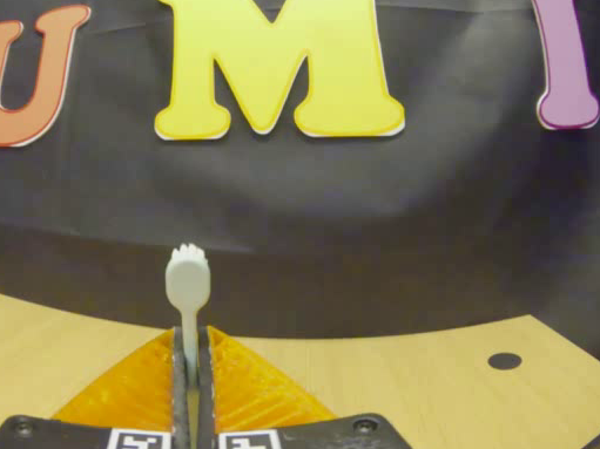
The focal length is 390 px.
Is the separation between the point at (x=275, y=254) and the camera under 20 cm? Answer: No.
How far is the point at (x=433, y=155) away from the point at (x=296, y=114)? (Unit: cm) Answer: 21 cm.
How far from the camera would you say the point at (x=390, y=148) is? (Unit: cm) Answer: 51 cm.
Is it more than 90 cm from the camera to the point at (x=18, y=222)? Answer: No.
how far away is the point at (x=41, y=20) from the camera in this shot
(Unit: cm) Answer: 49 cm.
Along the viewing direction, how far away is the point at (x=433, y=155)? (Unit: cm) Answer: 50 cm.
